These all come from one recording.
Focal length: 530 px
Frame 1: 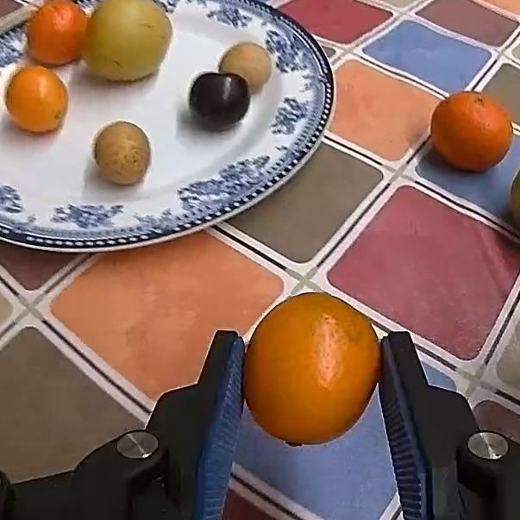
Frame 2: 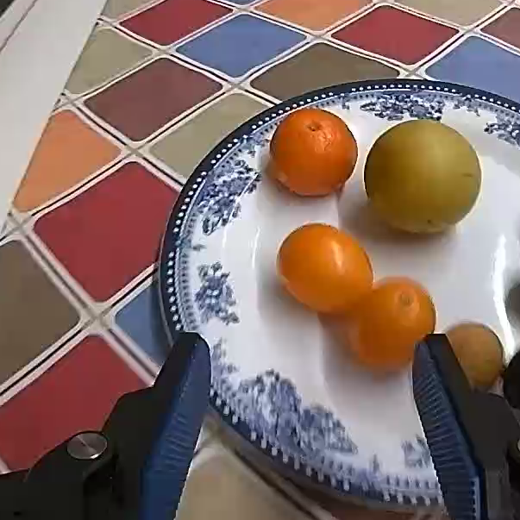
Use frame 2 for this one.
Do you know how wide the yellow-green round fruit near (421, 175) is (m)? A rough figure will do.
Around 0.05 meters, I'd say.
